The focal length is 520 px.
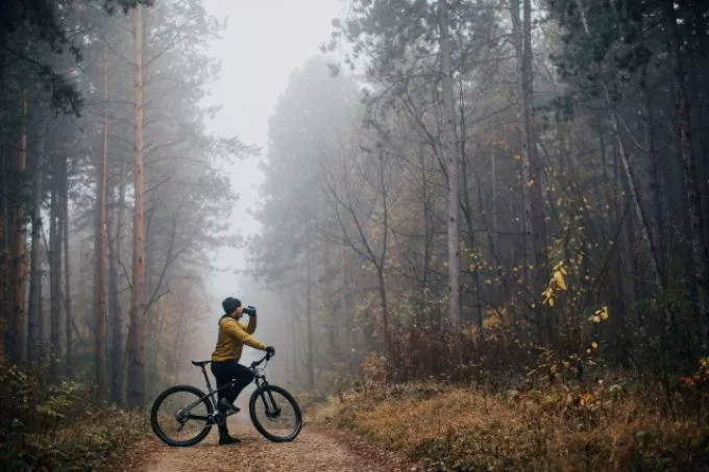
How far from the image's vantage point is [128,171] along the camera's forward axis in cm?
2198

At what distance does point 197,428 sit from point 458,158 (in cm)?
984

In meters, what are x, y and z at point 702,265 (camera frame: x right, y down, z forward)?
(5.69, 0.48, 8.44)

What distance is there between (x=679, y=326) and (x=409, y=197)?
39.5 ft

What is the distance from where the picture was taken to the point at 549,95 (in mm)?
20938

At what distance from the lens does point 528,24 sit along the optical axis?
13.4 metres

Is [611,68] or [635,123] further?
[635,123]

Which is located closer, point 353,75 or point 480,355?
point 480,355

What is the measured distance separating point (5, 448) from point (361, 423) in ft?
17.0

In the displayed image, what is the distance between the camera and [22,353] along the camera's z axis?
1536 cm

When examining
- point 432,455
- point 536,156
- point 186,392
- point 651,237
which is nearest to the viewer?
point 432,455

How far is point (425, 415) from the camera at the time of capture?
25.7ft

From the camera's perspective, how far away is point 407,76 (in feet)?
49.0

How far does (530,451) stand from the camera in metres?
5.20

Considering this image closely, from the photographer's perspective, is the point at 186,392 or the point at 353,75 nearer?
the point at 186,392

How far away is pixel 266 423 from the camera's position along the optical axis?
26.7 feet

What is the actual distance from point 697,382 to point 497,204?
1686 centimetres

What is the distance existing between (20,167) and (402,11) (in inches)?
473

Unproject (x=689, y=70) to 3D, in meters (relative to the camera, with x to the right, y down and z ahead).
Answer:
(9.92, -4.90, 15.25)

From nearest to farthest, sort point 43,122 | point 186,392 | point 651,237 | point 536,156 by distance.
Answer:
point 186,392, point 651,237, point 536,156, point 43,122

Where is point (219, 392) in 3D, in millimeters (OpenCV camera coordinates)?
(-2063, 2389, 7875)

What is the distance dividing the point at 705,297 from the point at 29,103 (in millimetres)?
17917

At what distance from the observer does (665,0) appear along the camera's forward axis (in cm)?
891
